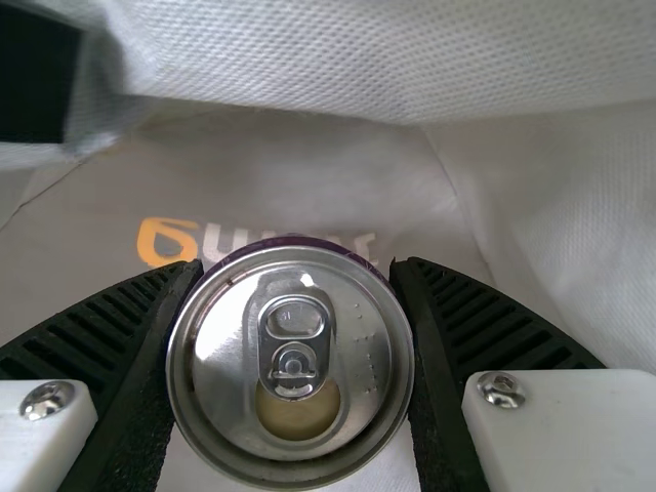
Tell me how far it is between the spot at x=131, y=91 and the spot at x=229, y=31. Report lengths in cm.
about 3.1 cm
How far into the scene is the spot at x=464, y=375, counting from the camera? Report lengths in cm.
about 7.4 cm
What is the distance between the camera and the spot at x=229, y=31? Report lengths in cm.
about 7.8 cm
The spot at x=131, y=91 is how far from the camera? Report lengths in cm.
about 9.3 cm
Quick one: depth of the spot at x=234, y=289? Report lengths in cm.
about 9.1 cm
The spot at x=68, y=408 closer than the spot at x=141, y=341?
yes
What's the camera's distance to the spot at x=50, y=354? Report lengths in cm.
about 7.6 cm
